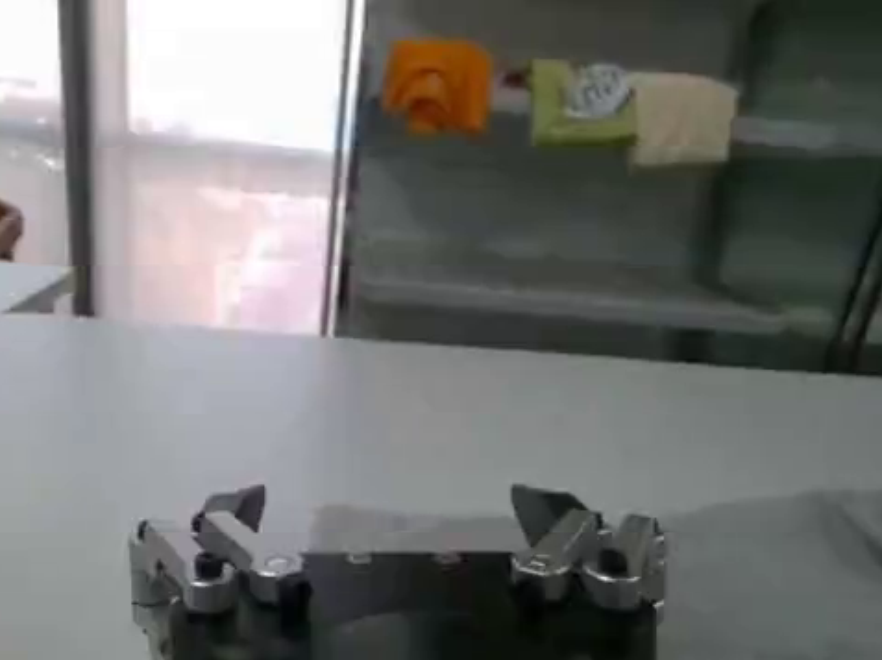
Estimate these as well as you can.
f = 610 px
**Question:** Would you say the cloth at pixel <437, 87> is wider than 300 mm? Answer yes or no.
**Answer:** no

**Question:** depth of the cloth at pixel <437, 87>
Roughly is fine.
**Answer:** roughly 1.03 m

